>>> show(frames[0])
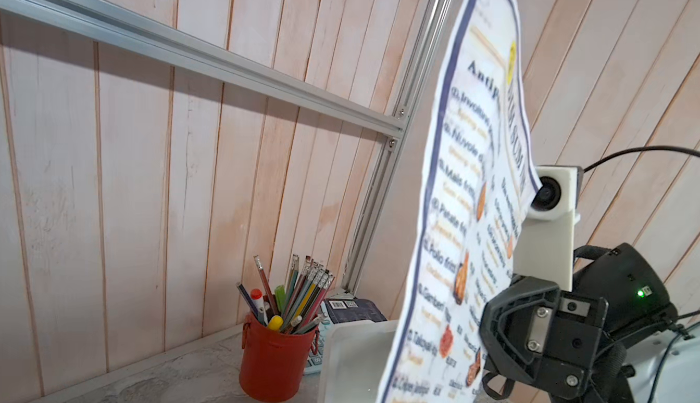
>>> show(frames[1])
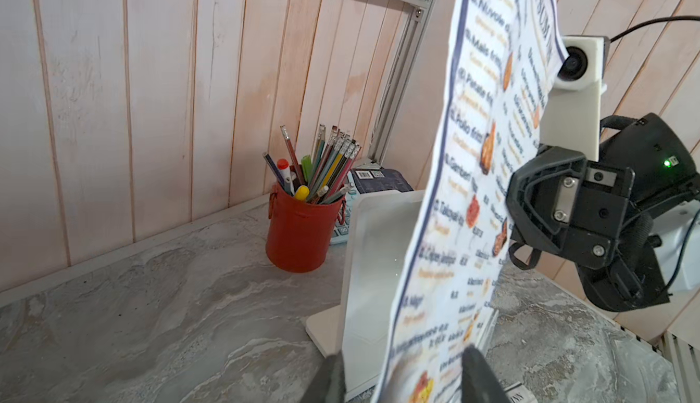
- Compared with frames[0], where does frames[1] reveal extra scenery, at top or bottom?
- bottom
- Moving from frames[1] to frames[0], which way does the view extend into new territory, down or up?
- up
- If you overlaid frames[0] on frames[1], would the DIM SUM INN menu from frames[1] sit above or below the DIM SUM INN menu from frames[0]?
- above
